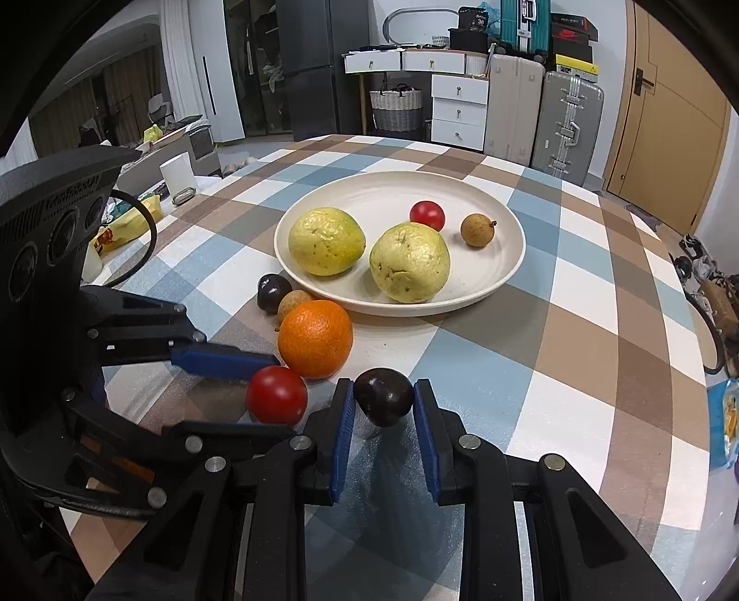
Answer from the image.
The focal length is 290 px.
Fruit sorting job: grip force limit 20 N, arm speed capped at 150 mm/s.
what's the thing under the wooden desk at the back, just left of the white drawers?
It's a grey woven basket.
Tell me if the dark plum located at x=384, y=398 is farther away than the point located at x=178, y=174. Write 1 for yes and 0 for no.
0
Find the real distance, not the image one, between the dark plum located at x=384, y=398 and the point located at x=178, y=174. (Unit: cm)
About 88.0 cm
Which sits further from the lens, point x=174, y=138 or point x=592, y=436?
Point x=174, y=138
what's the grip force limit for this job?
The grip force limit is 20 N.
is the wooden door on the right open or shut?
The wooden door is shut.
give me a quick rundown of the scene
A gripper is working over a table with a brown, blue and white checked cloth. Several fruits sit on and around a white plate, and a dark round fruit is between the blue-lined fingertips. Behind it is a room with suitcases, a desk with drawers and a wooden door.
